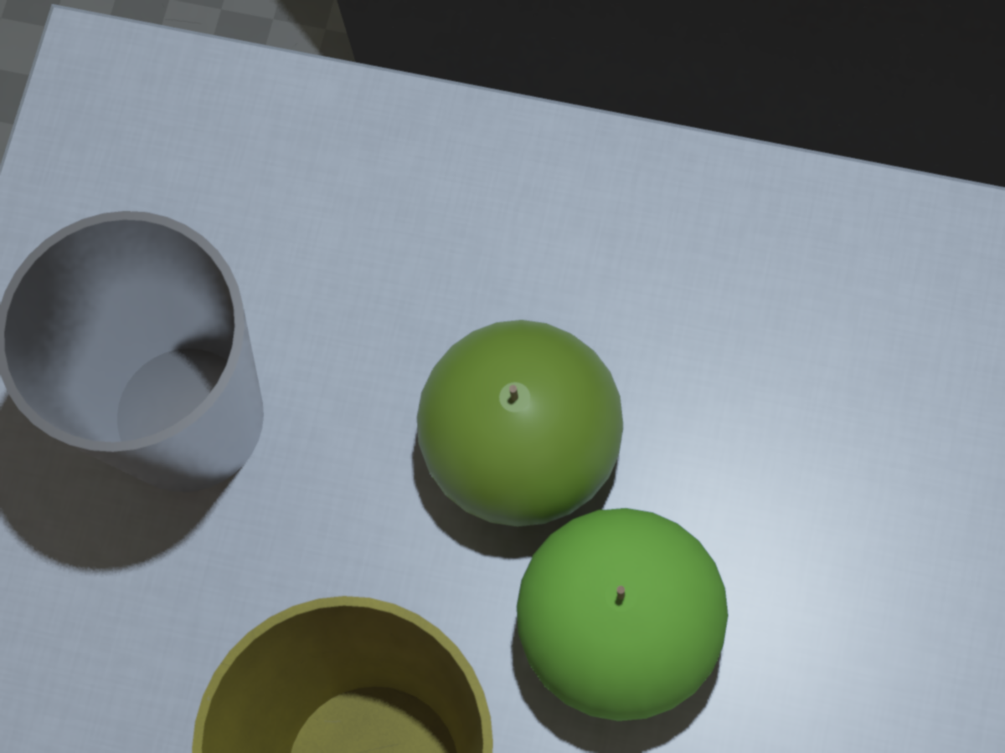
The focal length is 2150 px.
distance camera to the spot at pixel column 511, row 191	0.78 metres
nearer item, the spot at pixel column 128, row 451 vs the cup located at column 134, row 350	the spot at pixel column 128, row 451
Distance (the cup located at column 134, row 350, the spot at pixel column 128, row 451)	0.11 metres
